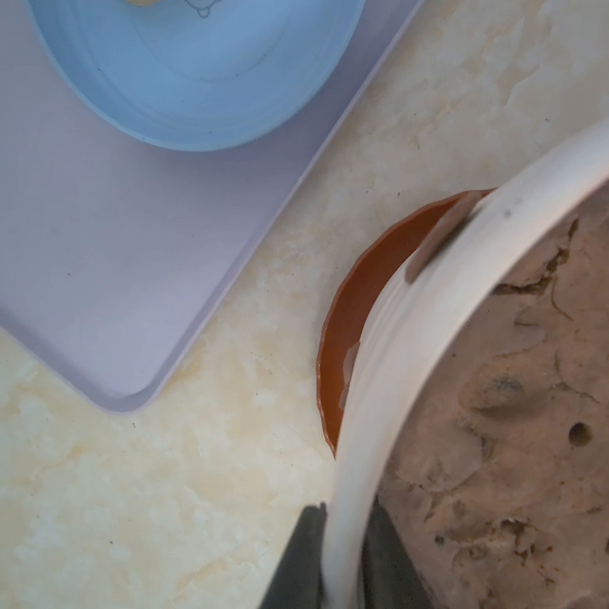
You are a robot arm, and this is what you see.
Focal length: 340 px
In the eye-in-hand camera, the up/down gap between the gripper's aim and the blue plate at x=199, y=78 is 0.115 m up.
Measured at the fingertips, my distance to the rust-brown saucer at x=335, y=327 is 0.120 m.
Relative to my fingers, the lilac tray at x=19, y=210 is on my left.
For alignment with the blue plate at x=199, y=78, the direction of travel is left.
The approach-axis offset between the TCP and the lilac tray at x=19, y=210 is 0.169 m.
